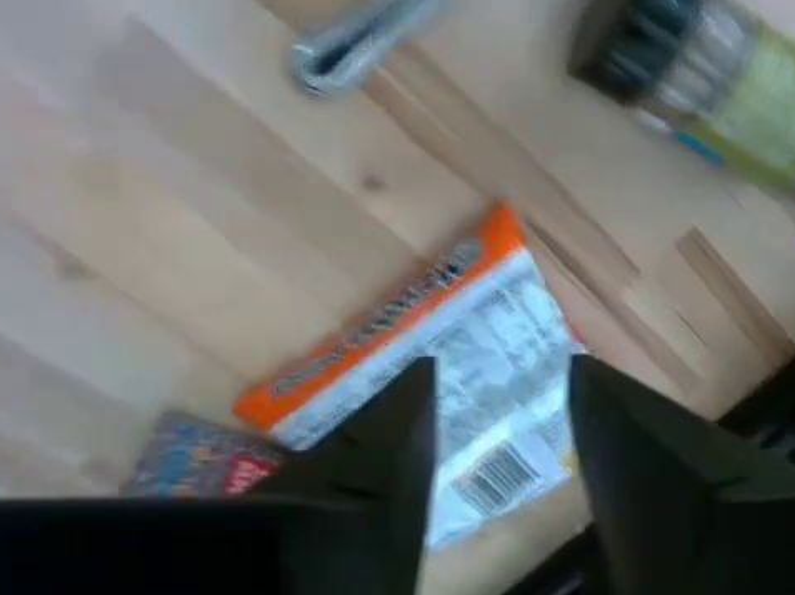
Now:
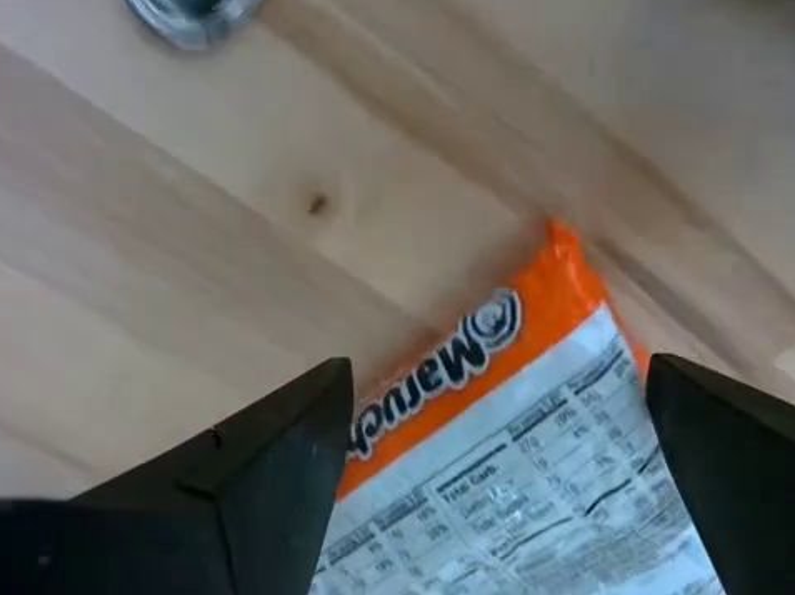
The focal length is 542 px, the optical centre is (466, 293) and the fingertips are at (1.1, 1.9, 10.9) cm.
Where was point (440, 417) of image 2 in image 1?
[433, 303]
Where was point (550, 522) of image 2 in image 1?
[492, 362]
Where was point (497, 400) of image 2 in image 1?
[467, 293]
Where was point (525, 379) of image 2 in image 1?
[483, 282]
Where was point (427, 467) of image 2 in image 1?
[429, 332]
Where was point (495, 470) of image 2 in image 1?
[462, 330]
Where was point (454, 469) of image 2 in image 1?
[439, 330]
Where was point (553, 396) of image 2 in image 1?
[498, 291]
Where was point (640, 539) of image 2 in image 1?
[539, 375]
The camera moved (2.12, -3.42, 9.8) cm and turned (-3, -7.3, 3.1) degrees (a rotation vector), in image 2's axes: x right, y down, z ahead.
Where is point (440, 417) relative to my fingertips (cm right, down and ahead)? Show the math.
Match in image 1: (433, 303)
Lens distortion: small
Without the rotation = (433, 303) rotated by (3, 7.3, -3.1) degrees = (502, 274)
Disparity in y = 274 - 417 = -143 px
Pixels from centre = 274 - 293 = -19 px
Depth = (focal length · move down - pixels from centre · move ahead) / disparity = (542 · (-3.42) - (-19) · 9.8) / (-143) = (-1853.64 - (-186.2)) / (-143) = -1667.44 / (-143) = 11.7 cm
Right of the camera = (x - centre x) · depth / focal length = (440 - 466) · 11.7 / 542 = -0.6 cm
Down from the camera = (y - centre y) · depth / focal length = (417 - 293) · 11.7 / 542 = 2.7 cm
From the fingertips = (right, down, depth) - fingertips = (-0.6, 2.7, 11.7) - (1.1, 1.9, 10.9) = (-1.7, 0.8, 0.8) cm
Is that point where the fingertips would close? yes
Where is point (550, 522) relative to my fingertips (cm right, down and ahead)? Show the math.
Match in image 1: (492, 362)
Lens distortion: small
Without the rotation = (492, 362) rotated by (3, 7.3, -3.1) degrees = (565, 331)
Disparity in y = 331 - 522 = -191 px
Pixels from centre = 331 - 293 = 38 px
Depth = (focal length · move down - pixels from centre · move ahead) / disparity = (542 · (-3.42) - 38 · 9.8) / (-191) = (-1853.64 - 372.4) / (-191) = -2226.04 / (-191) = 11.7 cm
Right of the camera = (x - centre x) · depth / focal length = (550 - 466) · 11.7 / 542 = 1.8 cm
Down from the camera = (y - centre y) · depth / focal length = (522 - 293) · 11.7 / 542 = 4.9 cm
From the fingertips = (right, down, depth) - fingertips = (1.8, 4.9, 11.7) - (1.1, 1.9, 10.9) = (0.7, 3.0, 0.8) cm
Is that point where the fingertips would close? no
